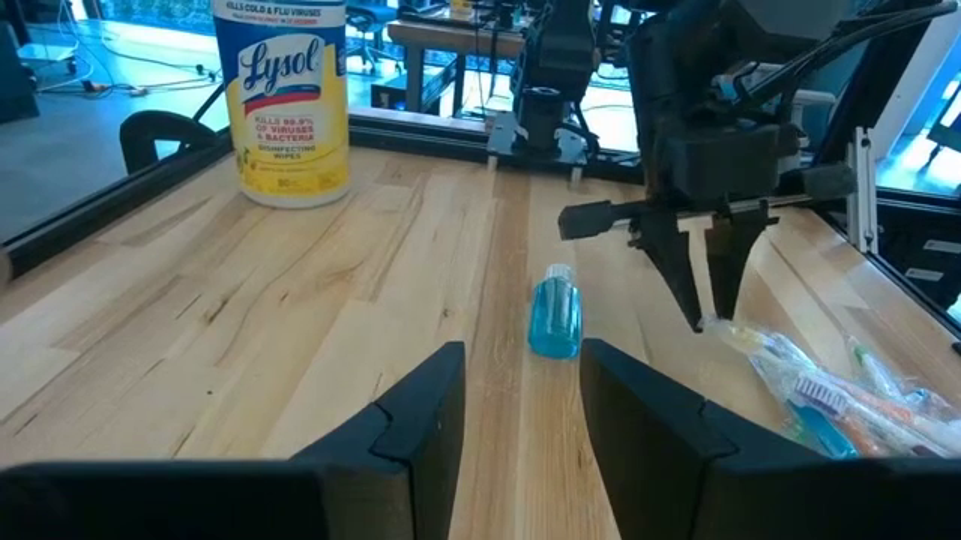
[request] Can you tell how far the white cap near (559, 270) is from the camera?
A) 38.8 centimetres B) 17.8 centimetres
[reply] A
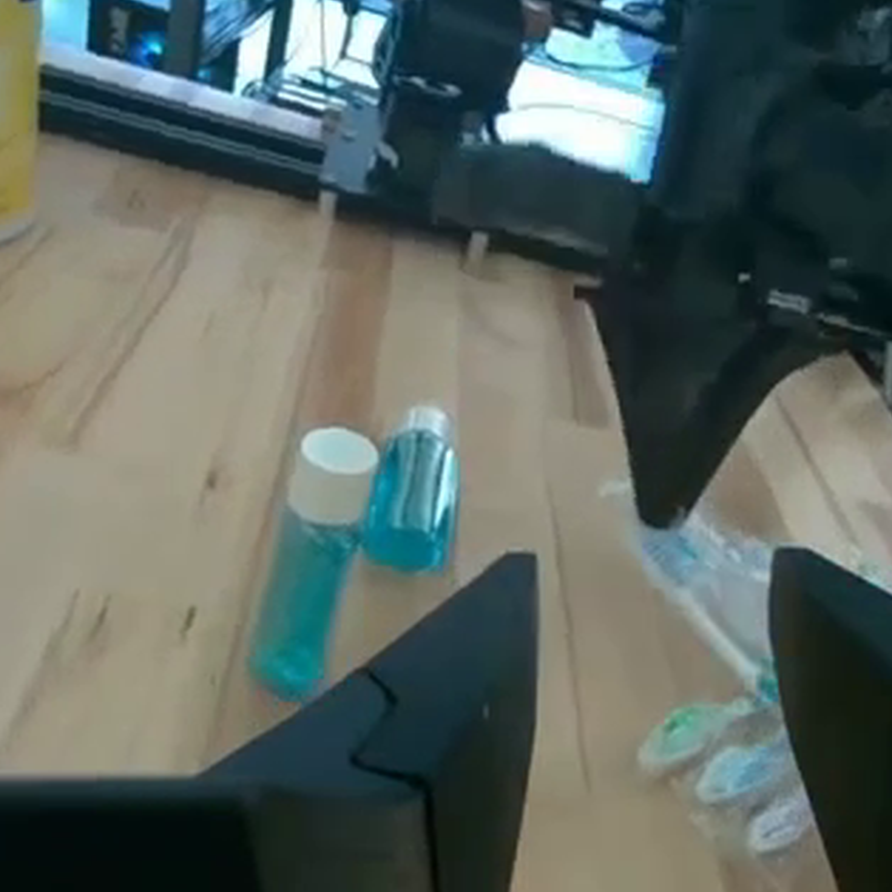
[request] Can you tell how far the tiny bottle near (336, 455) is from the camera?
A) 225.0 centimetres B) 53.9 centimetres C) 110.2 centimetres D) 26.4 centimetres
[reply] D
